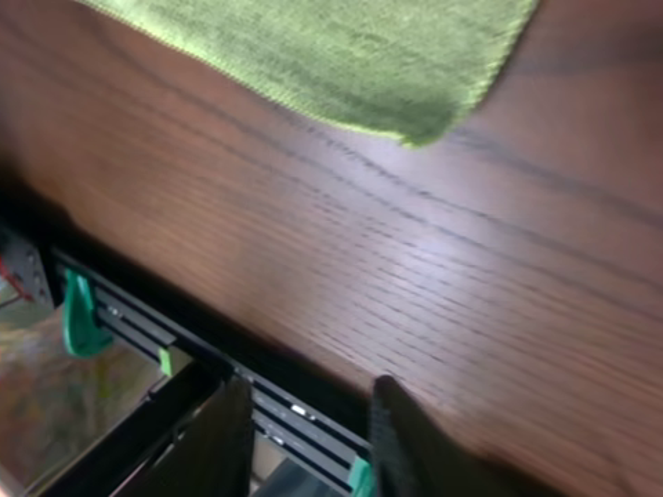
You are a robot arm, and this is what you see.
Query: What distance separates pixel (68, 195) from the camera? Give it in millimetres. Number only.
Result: 306
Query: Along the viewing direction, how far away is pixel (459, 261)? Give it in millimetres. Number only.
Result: 176
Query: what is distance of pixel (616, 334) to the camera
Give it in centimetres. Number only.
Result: 15.8
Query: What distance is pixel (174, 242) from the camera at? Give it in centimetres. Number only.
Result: 26.7
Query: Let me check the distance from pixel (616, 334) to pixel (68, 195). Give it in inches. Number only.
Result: 12.9
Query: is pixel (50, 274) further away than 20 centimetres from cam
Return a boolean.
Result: True
